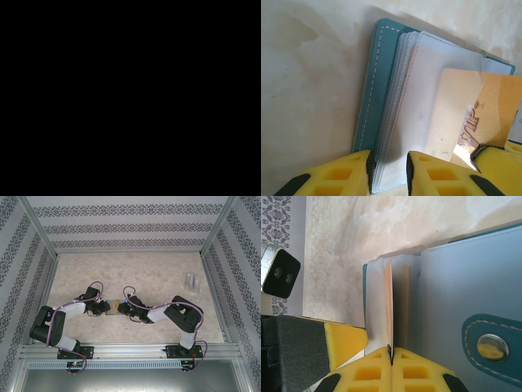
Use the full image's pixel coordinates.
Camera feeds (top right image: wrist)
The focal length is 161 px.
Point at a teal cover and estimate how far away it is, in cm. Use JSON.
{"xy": [368, 93], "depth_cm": 7.9}
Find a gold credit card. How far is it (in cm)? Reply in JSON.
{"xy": [465, 110], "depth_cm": 10.8}
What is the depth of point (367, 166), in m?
0.075
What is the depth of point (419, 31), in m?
0.088
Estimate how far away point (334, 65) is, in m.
0.071
